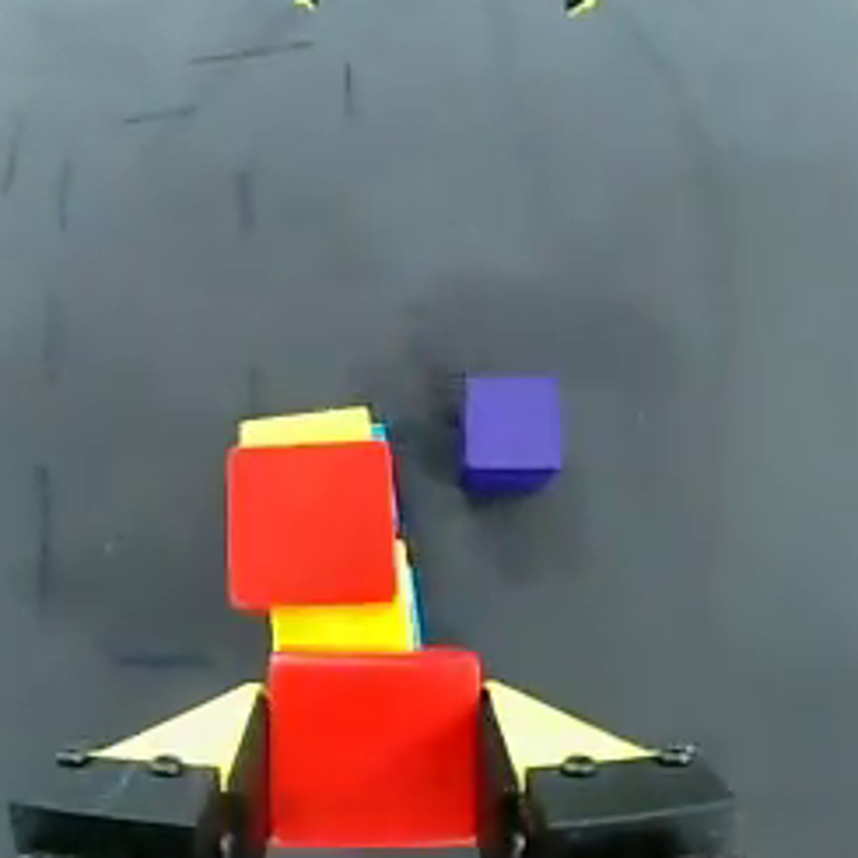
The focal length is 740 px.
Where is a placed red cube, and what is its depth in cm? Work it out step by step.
Position in the image: (313, 523)
Edges: (229, 525), (397, 525)
Size in the image = 397 - 229 = 168 px
True size: about 3.0 cm
Depth = focal length * true size / size in the image = 740 * 3.0 / 168 = 13.2 cm
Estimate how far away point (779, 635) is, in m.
0.231
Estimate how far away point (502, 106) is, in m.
0.304
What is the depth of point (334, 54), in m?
0.318
